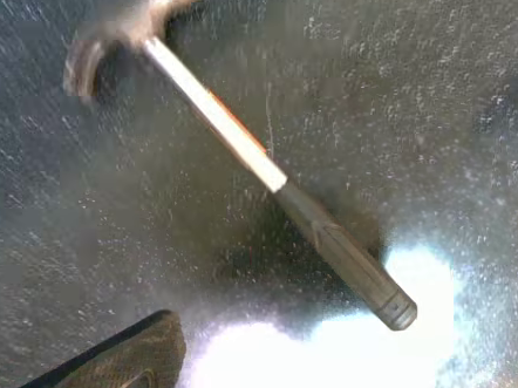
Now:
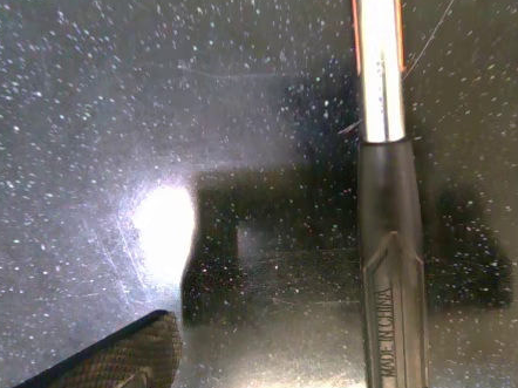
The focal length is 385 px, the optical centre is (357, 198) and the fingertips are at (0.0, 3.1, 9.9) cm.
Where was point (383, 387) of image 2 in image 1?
[374, 301]
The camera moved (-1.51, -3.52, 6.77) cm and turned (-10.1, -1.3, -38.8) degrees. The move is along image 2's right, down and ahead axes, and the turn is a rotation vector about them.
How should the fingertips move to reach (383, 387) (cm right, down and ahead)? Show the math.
Match in image 1: (374, 301)
Lens distortion: small
Without the rotation = (374, 301) rotated by (10.1, 1.3, 38.8) degrees = (337, 227)
Shift in y = 227 - 387 = -160 px
Pixels from centre = 227 - 198 = 29 px
Depth = (focal length * move down - pixels from centre * move ahead) / shift = (385 * (-3.52) - 29 * 6.77) / (-160) = (-1355.2 - 196.33) / (-160) = -1551.53 / (-160) = 9.7 cm
Right of the camera = (x - centre x) * depth / focal length = (383 - 357) * 9.7 / 385 = 0.7 cm
Down from the camera = (y - centre y) * depth / focal length = (387 - 198) * 9.7 / 385 = 4.8 cm
Offset = (right, down, depth) - fingertips = (0.7, 4.8, 9.7) - (0.0, 3.1, 9.9) = (0.7, 1.7, -0.2) cm
Would the fingertips close on that exact spot? maybe
